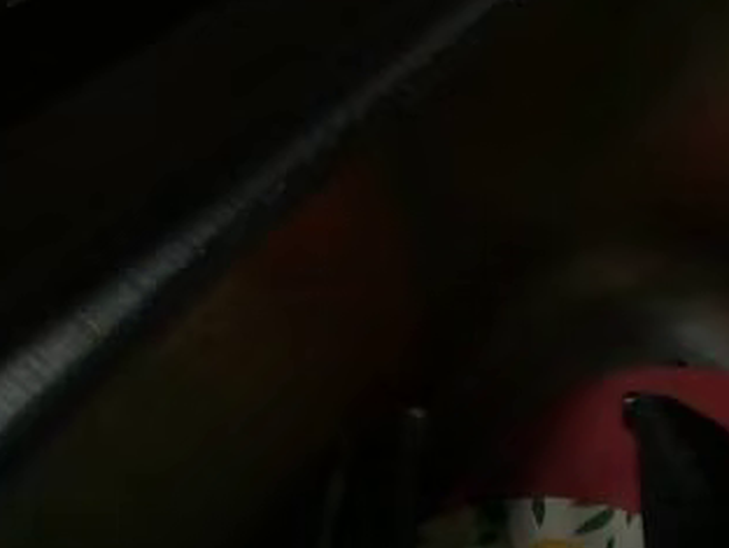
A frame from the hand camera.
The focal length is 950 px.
Please report the distance between the lens and the surface at (667, 367). In cm, please.
Answer: Around 32.1 centimeters
Would you say the surface at (220, 264) lies more than 30 centimeters from where the camera is? Write 1 for yes and 0 for no.
Answer: 0
Work out how far the surface at (660, 486) is from the surface at (171, 320). In cm, please.
Answer: Around 6.7 centimeters
Work out how far the surface at (650, 371) is from the surface at (432, 29). In cm, please.
Answer: Around 19.0 centimeters
From the camera, how far is the surface at (371, 47) (cm)?
Answer: Around 15.5 centimeters
